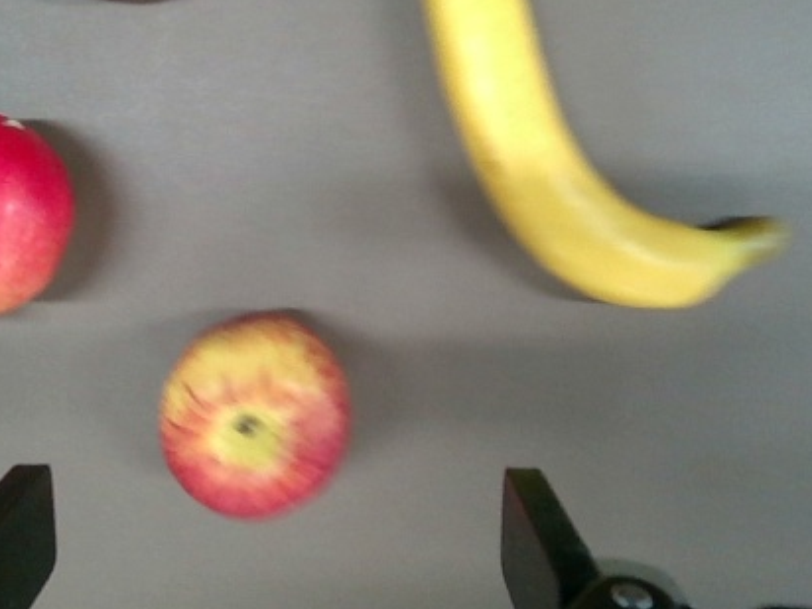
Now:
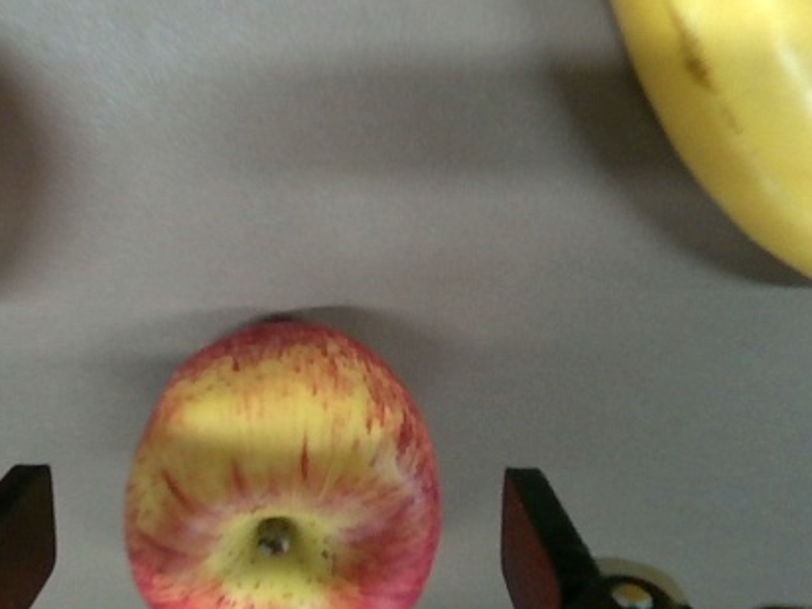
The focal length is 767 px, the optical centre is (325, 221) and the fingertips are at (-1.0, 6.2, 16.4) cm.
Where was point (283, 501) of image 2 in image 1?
[253, 401]
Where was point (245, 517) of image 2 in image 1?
[230, 411]
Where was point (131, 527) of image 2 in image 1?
[164, 419]
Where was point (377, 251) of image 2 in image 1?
[322, 273]
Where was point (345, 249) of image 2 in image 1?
[303, 272]
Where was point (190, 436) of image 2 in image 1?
[200, 364]
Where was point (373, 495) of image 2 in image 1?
[306, 403]
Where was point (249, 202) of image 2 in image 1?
[242, 241]
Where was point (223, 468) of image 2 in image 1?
[219, 381]
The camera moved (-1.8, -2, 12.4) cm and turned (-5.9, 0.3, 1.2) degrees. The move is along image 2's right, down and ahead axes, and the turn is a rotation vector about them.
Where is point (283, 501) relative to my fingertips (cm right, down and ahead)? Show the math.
In image 1: (253, 401)
Lens distortion: small
With the camera's turn undone = (253, 401) rotated by (5.9, -0.3, -1.2) degrees = (253, 321)
Shift in y = 321 − 501 = -180 px
Pixels from centre = 321 − 221 = 100 px
Depth = (focal length × move down − pixels from centre × move ahead) ÷ shift = (767 × (-2) − 100 × 12.4) ÷ (-180) = (-1534 − 1240) ÷ (-180) = -2774 ÷ (-180) = 15.4 cm
Right of the camera = (x − centre x) × depth ÷ focal length = (283 − 325) × 15.4 ÷ 767 = -0.8 cm
Down from the camera = (y − centre y) × depth ÷ focal length = (501 − 221) × 15.4 ÷ 767 = 5.6 cm
From the fingertips = (right, down, depth) − fingertips = (-0.8, 5.6, 15.4) − (-1.0, 6.2, 16.4) = (0.2, -0.6, -1.0) cm
Between the fingers? yes
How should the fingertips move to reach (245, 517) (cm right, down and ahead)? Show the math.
In image 1: (230, 411)
Lens distortion: small
With the camera's turn undone = (230, 411) rotated by (5.9, -0.3, -1.2) degrees = (231, 331)
Shift in y = 331 − 517 = -186 px
Pixels from centre = 331 − 221 = 110 px
Depth = (focal length × move down − pixels from centre × move ahead) ÷ shift = (767 × (-2) − 110 × 12.4) ÷ (-186) = (-1534 − 1364) ÷ (-186) = -2898 ÷ (-186) = 15.6 cm
Right of the camera = (x − centre x) × depth ÷ focal length = (245 − 325) × 15.6 ÷ 767 = -1.6 cm
Down from the camera = (y − centre y) × depth ÷ focal length = (517 − 221) × 15.6 ÷ 767 = 6.0 cm
From the fingertips = (right, down, depth) − fingertips = (-1.6, 6.0, 15.6) − (-1.0, 6.2, 16.4) = (-0.6, -0.2, -0.8) cm
Between the fingers? yes
